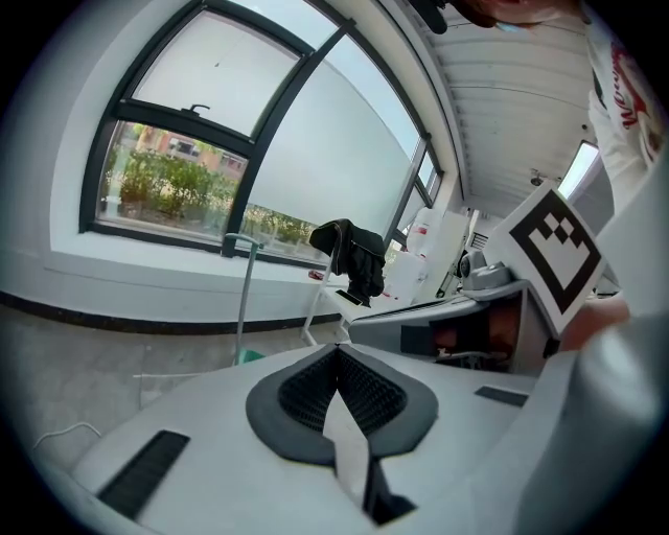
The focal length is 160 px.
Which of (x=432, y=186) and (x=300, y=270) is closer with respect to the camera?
(x=300, y=270)

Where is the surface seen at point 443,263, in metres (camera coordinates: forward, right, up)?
(2.288, 1.752, 0.059)

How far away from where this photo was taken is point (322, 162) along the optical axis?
3.705 ft

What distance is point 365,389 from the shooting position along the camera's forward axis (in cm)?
7.4

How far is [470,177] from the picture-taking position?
2426 millimetres

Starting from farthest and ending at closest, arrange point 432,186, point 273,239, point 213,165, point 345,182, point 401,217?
point 432,186, point 401,217, point 345,182, point 273,239, point 213,165

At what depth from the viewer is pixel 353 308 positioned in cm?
87.1

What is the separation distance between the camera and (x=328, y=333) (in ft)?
4.292

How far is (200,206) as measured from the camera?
763 millimetres

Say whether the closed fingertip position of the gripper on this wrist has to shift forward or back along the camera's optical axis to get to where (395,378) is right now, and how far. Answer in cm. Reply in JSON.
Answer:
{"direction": "back", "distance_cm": 4.9}

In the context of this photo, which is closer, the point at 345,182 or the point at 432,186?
the point at 345,182

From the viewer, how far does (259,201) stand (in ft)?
3.236

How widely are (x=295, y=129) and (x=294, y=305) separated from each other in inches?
50.21

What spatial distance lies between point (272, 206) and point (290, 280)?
22.14 inches

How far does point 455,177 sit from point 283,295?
334.3cm

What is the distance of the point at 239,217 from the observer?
2.824 ft

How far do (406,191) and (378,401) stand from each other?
2.335 meters

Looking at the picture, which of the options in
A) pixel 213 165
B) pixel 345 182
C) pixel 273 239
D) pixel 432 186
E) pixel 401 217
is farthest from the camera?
pixel 432 186

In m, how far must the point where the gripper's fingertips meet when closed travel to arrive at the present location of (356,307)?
0.820

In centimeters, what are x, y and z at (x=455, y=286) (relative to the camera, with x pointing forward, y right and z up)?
(236.1, 207.1, -34.0)

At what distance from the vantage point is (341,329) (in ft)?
4.337

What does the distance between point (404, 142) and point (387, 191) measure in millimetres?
728

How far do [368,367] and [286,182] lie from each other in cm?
124.1

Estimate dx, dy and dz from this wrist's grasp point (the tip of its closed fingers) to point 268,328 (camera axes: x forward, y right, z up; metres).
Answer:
(0.907, -0.493, -0.380)

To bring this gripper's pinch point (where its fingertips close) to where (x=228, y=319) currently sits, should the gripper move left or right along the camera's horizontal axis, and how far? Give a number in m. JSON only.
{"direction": "left", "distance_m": 0.649}

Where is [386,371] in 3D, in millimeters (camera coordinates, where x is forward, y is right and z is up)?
(68, 25, -52)
